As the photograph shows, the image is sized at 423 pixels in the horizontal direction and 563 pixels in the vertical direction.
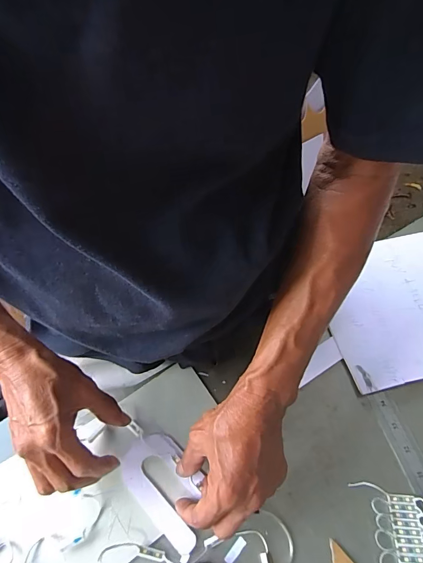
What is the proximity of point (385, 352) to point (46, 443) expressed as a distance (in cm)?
38.0

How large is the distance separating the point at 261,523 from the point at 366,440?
144mm

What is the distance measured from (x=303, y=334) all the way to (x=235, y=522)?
6.85 inches

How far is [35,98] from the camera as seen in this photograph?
0.554ft

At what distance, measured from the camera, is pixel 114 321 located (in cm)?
29.3

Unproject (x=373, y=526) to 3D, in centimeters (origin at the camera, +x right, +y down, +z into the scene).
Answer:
(15.7, 23.9, 34.3)

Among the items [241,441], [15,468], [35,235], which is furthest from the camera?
[15,468]

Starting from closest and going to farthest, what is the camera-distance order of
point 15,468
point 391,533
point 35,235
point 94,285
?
1. point 35,235
2. point 94,285
3. point 391,533
4. point 15,468

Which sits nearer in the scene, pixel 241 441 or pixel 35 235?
pixel 35 235

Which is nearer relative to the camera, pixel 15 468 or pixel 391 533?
pixel 391 533

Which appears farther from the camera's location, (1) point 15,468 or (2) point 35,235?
(1) point 15,468

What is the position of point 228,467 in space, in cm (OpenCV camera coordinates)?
(1.4, 15.8, 29.9)

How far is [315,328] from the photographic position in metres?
0.32

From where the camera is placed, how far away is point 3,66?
15.6 cm

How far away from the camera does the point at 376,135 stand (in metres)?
0.24

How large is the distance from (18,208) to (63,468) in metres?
0.23

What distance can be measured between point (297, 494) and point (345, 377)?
0.14m

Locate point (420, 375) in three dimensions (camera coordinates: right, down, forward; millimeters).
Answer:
(244, 110, 416)

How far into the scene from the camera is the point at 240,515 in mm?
302

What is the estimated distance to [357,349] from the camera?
1.439 ft

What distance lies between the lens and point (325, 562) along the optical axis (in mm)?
334

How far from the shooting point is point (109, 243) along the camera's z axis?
0.23 meters

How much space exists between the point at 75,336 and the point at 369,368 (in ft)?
1.09
